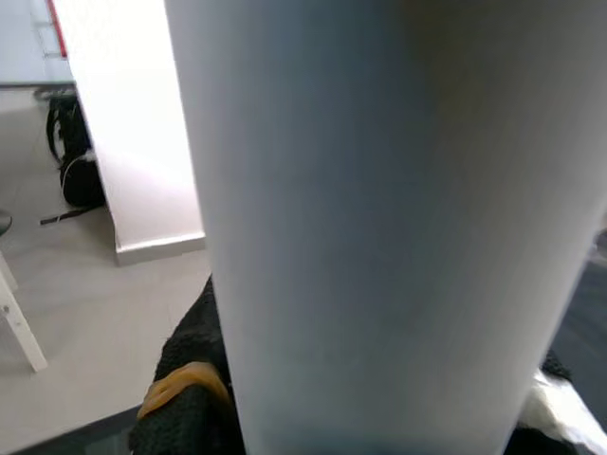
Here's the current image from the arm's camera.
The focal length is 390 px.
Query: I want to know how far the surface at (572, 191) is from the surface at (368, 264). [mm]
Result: 27 mm.
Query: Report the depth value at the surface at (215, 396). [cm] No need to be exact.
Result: 6 cm.
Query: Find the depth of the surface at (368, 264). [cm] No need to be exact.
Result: 5 cm.
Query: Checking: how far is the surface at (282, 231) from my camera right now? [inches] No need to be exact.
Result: 2 in.
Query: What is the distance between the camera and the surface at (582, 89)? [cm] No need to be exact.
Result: 4 cm.
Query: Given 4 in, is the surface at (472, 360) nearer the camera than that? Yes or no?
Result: Yes.
